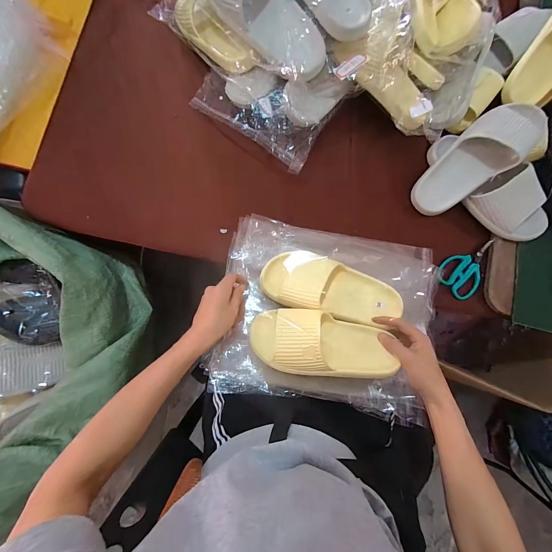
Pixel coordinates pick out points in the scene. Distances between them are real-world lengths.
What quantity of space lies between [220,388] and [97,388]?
0.26 m

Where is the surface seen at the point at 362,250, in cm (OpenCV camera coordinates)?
(17.7, -5.3, 55.0)

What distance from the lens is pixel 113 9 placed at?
1.866ft

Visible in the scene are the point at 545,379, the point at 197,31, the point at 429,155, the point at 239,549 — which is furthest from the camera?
the point at 545,379

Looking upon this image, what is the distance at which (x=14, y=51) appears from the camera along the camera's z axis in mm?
515

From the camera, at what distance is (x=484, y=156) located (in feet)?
1.86

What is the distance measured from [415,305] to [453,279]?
4.21 inches

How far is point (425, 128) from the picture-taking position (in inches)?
20.86

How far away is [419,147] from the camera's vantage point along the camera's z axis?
0.60 m

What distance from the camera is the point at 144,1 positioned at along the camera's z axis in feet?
1.89

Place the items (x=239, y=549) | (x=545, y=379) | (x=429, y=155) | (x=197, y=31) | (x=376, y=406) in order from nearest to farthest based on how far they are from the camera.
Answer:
1. (x=239, y=549)
2. (x=376, y=406)
3. (x=197, y=31)
4. (x=429, y=155)
5. (x=545, y=379)

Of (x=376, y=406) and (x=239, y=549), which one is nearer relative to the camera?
(x=239, y=549)

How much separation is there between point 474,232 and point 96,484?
76.2 cm

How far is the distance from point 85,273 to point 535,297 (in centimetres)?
93.9

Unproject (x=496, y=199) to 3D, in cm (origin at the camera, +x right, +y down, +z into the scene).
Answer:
(44.5, -15.5, 54.5)

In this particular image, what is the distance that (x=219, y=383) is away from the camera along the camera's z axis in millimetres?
430

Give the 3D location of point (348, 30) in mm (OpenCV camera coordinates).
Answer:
(123, -418, 458)

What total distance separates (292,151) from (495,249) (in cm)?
46.9

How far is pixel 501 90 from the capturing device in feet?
1.90

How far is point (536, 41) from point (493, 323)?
2.325 feet

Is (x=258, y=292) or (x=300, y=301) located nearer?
(x=300, y=301)

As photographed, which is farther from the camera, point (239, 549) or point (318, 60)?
point (318, 60)

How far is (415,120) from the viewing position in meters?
0.53
